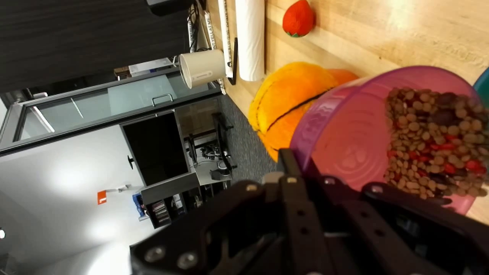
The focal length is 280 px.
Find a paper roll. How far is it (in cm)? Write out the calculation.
Pixel: (253, 58)
Edges: (238, 40), (264, 40)
Span in the image = 264 - 238 = 26 px
Actual span: about 5.0 cm
Distance from the camera = focal length * actual span / span in the image = 280 * 5.0 / 26 = 53.8 cm
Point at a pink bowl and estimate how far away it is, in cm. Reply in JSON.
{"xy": [342, 136], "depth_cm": 19.0}
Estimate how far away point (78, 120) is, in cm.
387.0
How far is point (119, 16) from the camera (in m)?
1.14
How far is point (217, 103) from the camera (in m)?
4.72
